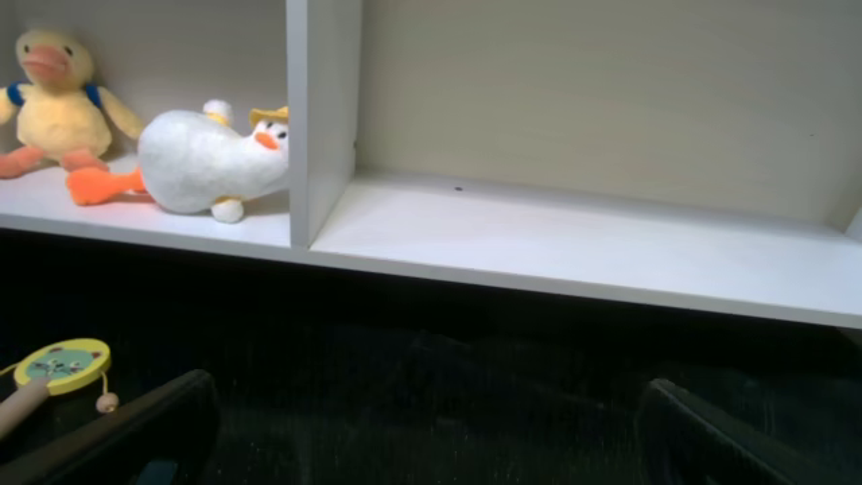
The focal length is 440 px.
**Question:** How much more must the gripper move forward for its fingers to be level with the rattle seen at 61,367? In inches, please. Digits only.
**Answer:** 5.2

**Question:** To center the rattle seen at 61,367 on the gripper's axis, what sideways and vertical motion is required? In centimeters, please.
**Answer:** 23.8 to the left / 12.7 down

